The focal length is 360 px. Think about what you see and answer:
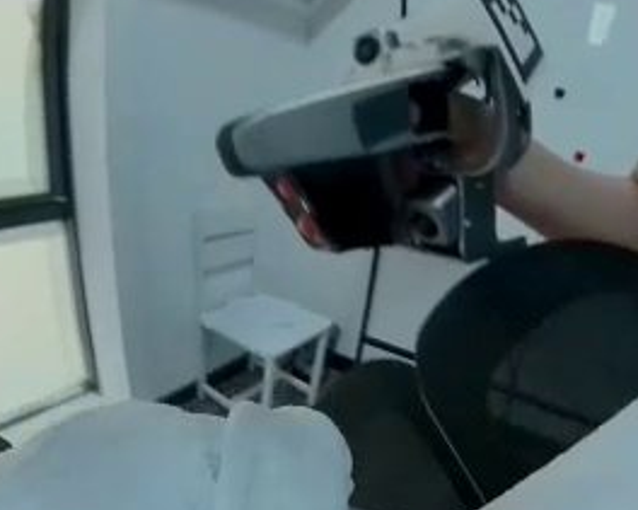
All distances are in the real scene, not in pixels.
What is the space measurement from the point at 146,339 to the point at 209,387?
0.431m

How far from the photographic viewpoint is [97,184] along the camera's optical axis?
0.961m

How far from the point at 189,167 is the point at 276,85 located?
58.6 centimetres

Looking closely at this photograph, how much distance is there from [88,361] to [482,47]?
4.974 feet

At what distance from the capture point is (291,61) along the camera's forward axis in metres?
1.569

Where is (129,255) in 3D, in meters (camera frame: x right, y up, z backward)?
(-0.577, 0.012, -1.027)

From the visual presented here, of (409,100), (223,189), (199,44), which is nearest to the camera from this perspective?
(409,100)

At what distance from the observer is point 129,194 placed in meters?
0.999

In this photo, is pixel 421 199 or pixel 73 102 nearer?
pixel 421 199

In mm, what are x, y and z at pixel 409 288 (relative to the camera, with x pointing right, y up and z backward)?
(363, -130, -1486)

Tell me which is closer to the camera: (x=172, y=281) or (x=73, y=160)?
(x=73, y=160)

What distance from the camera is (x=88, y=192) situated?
39.41 inches

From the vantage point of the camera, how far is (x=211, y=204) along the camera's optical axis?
4.362 ft

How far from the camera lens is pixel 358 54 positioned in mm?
213

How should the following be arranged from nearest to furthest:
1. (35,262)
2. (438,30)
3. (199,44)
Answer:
(438,30)
(35,262)
(199,44)

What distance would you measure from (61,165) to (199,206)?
504mm

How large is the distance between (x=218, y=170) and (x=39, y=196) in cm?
64.5

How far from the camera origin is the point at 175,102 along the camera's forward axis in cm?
110.8

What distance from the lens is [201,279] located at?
4.436 feet

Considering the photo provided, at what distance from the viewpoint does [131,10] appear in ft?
2.926

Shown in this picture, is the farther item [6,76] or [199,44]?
[199,44]

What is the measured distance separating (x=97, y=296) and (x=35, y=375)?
45.6 centimetres

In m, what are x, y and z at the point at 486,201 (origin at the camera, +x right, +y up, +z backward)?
(0.093, 0.030, -0.205)
